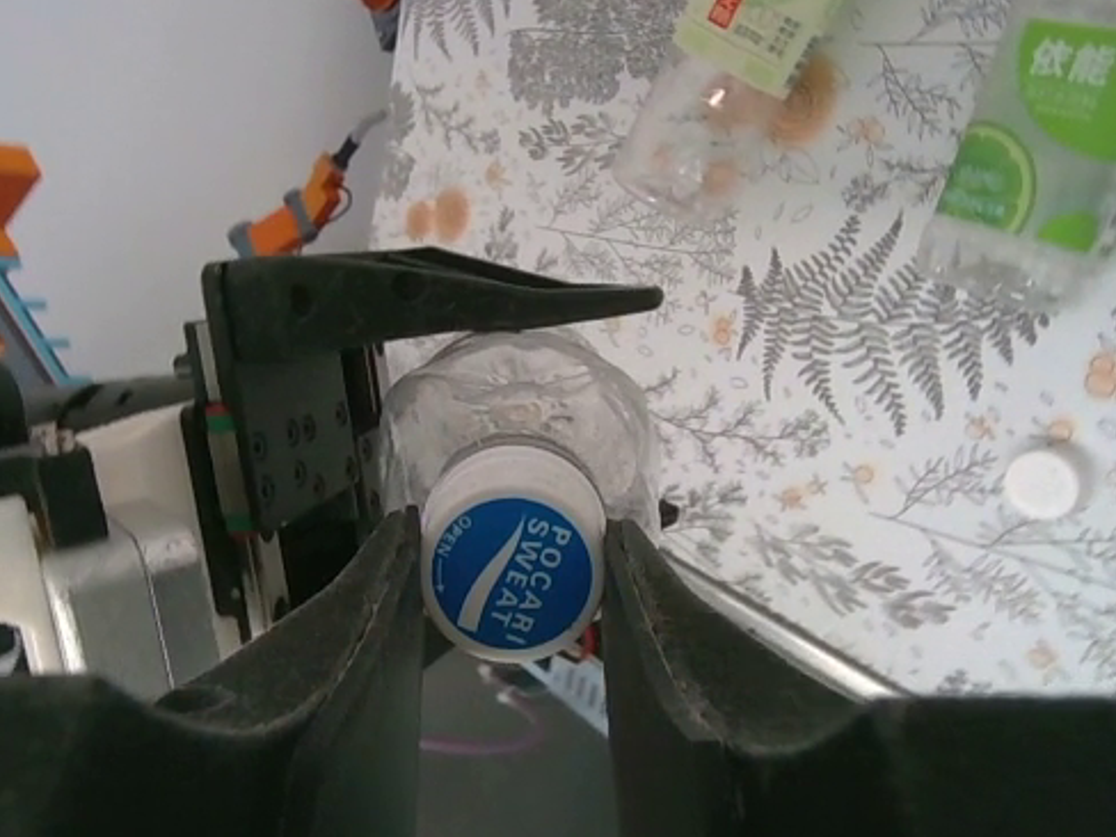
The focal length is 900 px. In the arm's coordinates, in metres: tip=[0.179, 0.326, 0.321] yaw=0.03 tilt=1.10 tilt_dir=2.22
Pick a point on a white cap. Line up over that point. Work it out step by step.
White cap: at (1041, 483)
Spot straight below the gripper: (1114, 436)
Error right in the picture ≈ -0.022 m
Error up in the picture ≈ -0.019 m
Picture right, in the arm's axes = (cos(yaw), sin(yaw)) = (cos(0.03), sin(0.03)) = (1.000, 0.030)
Picture up, in the arm's axes = (-sin(yaw), cos(yaw)) = (-0.030, 1.000)
Move = error right * picture right + error up * picture up = -0.022 * (1.000, 0.030) + (-0.019) * (-0.030, 1.000) = (-0.021, -0.020) m
New position = tip + move = (0.179, 0.326) + (-0.021, -0.020) = (0.158, 0.306) m
Distance to move = sqrt((-0.021)^2 + (-0.020)^2) = 0.029 m
Already lined up (within 0.02 m)? 0.029 >= 0.02, so no
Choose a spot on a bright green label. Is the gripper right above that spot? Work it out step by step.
Bright green label: at (1098, 88)
Spot straight below the gripper: (1114, 436)
Error right in the picture ≈ 0.008 m
Error up in the picture ≈ 0.122 m
Picture right, in the arm's axes = (cos(yaw), sin(yaw)) = (cos(0.03), sin(0.03)) = (1.000, 0.030)
Picture up, in the arm's axes = (-sin(yaw), cos(yaw)) = (-0.030, 1.000)
Move = error right * picture right + error up * picture up = 0.008 * (1.000, 0.030) + 0.122 * (-0.030, 1.000) = (0.004, 0.122) m
New position = tip + move = (0.179, 0.326) + (0.004, 0.122) = (0.183, 0.448) m
Distance to move = sqrt(0.004^2 + 0.122^2) = 0.122 m
Lined up (within 0.02 m)? 0.122 >= 0.02, so no
